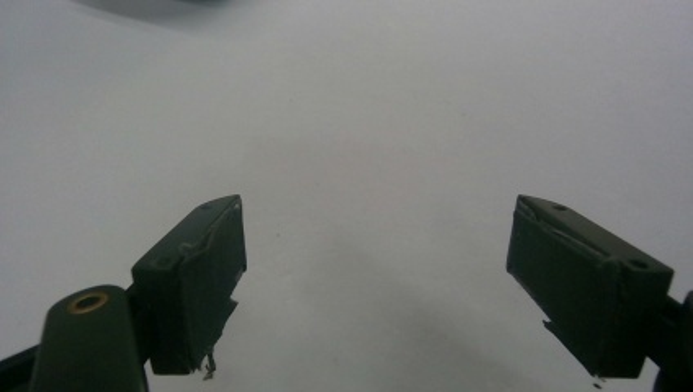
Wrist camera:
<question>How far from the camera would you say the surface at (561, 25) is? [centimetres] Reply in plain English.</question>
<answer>The estimated depth of the surface at (561, 25) from the camera is 26 cm.</answer>
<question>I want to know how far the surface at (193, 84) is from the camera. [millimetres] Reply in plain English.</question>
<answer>From the viewpoint of this photo, the surface at (193, 84) is 194 mm away.</answer>
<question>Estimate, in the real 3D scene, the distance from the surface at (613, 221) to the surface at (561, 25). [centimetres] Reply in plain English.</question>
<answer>The distance separating the surface at (613, 221) and the surface at (561, 25) is roughly 17 cm.</answer>
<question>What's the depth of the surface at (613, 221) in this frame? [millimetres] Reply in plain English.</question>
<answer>Looking through the camera, the surface at (613, 221) is about 160 mm away.</answer>
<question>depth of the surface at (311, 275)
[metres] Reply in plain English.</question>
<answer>From the viewpoint of this photo, the surface at (311, 275) is 0.14 m away.</answer>
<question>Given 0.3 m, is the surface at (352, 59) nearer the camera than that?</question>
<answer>Yep</answer>
